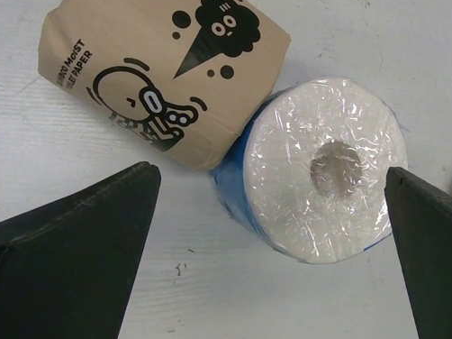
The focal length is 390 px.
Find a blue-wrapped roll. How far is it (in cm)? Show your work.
Position in the image: (327, 169)
Opposite edges: (269, 244), (379, 99)
Size in pixels = sqrt((379 - 269)^2 + (244 - 99)^2) = 182 px
True size: about 10.9 cm
Distance = focal length * true size / size in pixels = 390 * 10.9 / 182 = 23.4 cm
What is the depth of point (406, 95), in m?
0.381
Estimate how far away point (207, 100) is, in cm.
21.1
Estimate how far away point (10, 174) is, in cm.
25.6
